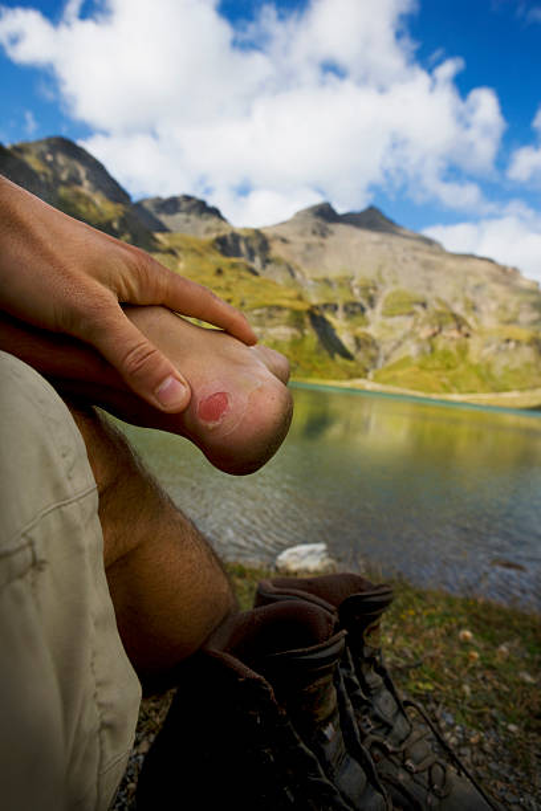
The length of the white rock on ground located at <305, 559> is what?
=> around 177 mm
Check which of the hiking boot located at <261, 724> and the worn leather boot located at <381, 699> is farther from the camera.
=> Looks like the worn leather boot.
